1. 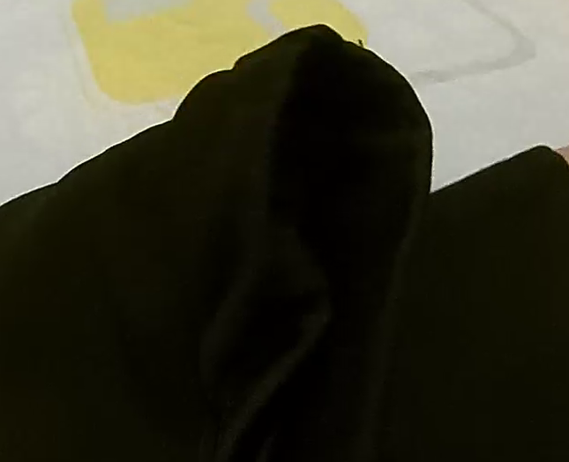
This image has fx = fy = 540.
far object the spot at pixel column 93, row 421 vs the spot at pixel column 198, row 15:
the spot at pixel column 198, row 15
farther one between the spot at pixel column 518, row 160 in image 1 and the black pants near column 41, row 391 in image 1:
the spot at pixel column 518, row 160 in image 1
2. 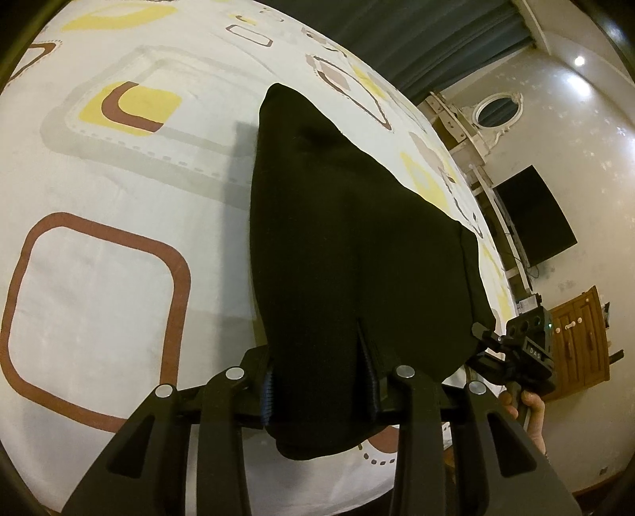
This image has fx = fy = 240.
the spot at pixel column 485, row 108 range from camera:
2117mm
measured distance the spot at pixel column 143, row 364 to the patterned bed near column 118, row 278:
43mm
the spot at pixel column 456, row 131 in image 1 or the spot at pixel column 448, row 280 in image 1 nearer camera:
the spot at pixel column 448, row 280 in image 1
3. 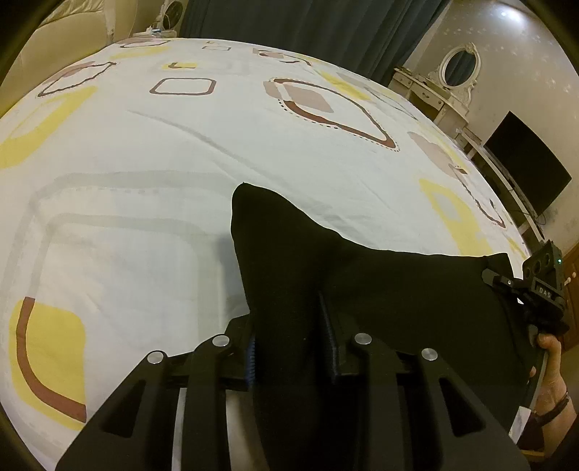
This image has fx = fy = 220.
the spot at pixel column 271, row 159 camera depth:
207mm
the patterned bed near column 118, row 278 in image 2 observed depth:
88mm
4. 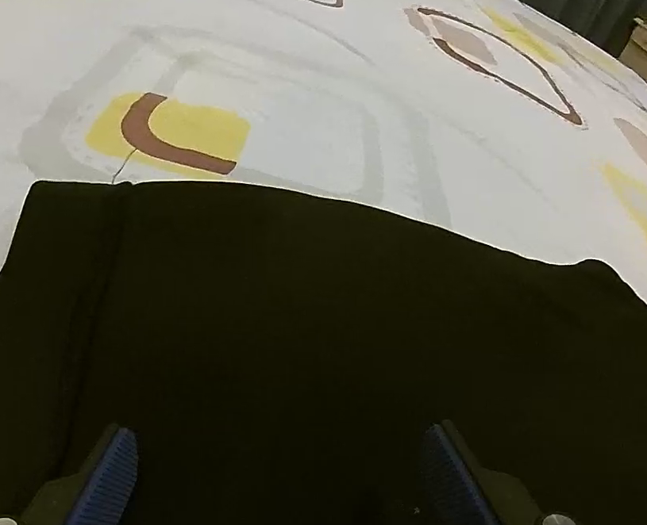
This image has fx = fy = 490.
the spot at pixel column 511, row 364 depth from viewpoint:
201mm
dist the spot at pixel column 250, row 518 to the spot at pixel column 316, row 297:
87mm
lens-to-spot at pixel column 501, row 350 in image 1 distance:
173mm
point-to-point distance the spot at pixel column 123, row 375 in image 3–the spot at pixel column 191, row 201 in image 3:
125mm
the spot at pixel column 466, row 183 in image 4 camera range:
324mm
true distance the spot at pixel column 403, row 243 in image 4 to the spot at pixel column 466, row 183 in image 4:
130mm
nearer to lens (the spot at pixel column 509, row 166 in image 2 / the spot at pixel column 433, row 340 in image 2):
the spot at pixel column 433, row 340 in image 2
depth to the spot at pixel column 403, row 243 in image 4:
220mm
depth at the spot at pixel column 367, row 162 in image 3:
274mm
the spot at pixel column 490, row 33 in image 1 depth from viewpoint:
336mm
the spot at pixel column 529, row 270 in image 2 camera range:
1382mm
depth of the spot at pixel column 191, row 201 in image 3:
149mm
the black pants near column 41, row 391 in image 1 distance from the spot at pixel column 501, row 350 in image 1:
148mm
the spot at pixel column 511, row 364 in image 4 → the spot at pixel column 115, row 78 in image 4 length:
283mm
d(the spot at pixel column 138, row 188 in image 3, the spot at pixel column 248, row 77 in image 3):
370mm
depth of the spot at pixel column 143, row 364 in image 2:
82mm
